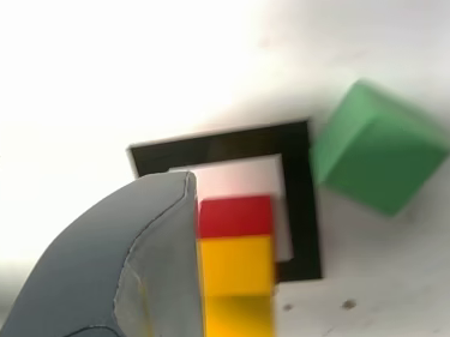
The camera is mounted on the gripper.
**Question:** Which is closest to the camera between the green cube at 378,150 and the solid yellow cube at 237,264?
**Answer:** green cube

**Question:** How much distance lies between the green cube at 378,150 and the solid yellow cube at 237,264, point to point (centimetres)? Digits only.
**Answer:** 8.1

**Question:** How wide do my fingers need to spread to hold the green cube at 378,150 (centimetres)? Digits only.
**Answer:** 5.1

